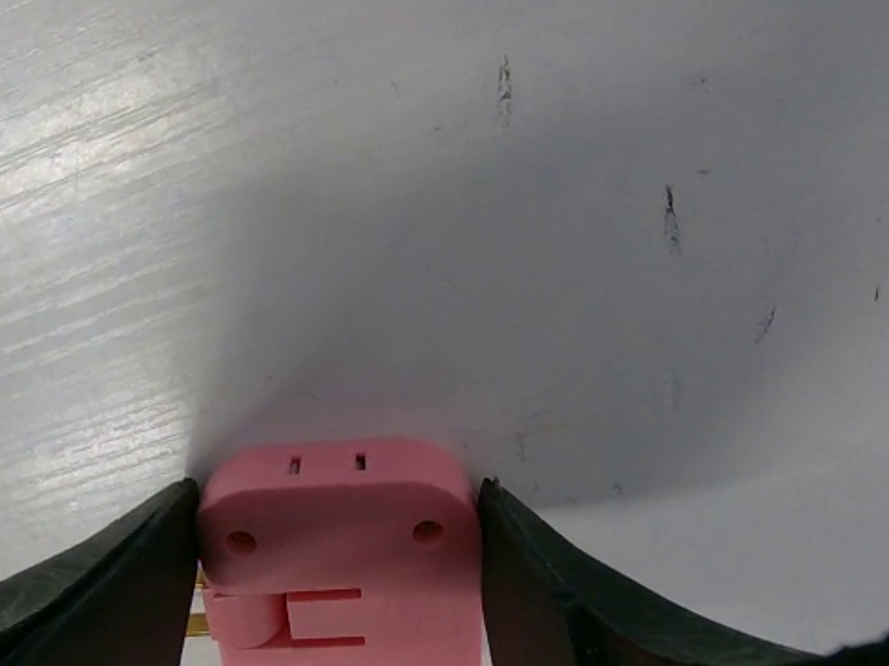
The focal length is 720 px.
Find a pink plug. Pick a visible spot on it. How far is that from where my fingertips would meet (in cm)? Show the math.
Where the fingertips would meet: at (337, 503), depth ≈ 14.9 cm
Pink plug: at (342, 546), depth ≈ 13.6 cm
Forward = object depth - fingertip depth = 13.6 - 14.9 = -1.3 cm
Right of the fingertips ≈ 0.1 cm
Down from the fingertips ≈ 0.7 cm
Straight-line distance = √(forward² + right² + down²) = √((-1.3)² + 0.1² + 0.7²) = 1.5 cm
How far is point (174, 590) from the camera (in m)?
0.129
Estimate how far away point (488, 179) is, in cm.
12.2
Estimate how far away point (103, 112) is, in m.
0.118
